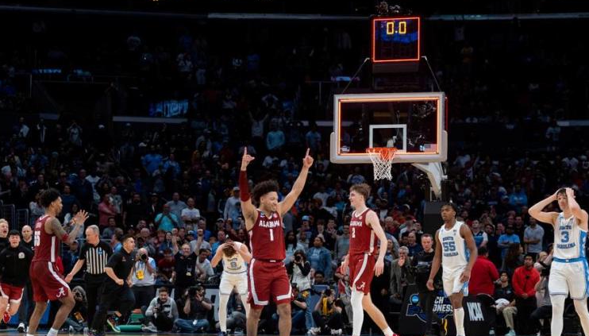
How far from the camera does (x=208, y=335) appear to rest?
67.5ft

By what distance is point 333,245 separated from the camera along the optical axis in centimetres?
2348

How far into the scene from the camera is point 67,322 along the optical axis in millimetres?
21882

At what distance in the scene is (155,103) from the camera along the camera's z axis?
36.0 m

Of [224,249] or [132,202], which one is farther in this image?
[132,202]

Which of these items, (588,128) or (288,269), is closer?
(288,269)

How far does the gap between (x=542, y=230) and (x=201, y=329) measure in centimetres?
803

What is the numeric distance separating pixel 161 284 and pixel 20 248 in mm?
4448

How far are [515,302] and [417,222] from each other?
4948mm

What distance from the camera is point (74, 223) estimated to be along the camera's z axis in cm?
1506

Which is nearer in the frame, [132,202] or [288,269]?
[288,269]

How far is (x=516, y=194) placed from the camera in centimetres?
2755

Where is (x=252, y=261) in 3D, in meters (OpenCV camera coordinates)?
(-0.50, 1.11, 12.41)

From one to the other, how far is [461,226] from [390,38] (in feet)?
19.6

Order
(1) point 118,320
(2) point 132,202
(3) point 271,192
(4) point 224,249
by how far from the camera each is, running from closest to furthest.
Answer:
(3) point 271,192, (4) point 224,249, (1) point 118,320, (2) point 132,202

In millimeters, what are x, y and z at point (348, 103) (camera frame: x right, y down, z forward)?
(1073, -1269, 20628)

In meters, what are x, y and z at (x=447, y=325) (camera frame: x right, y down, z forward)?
(2.84, 2.92, 19.45)

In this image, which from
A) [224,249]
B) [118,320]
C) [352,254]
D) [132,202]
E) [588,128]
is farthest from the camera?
[588,128]

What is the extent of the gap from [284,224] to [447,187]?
206 inches

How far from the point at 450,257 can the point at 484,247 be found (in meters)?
4.41

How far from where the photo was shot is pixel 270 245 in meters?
12.3

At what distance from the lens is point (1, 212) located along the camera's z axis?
995 inches

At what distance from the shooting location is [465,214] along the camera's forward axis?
80.3 feet
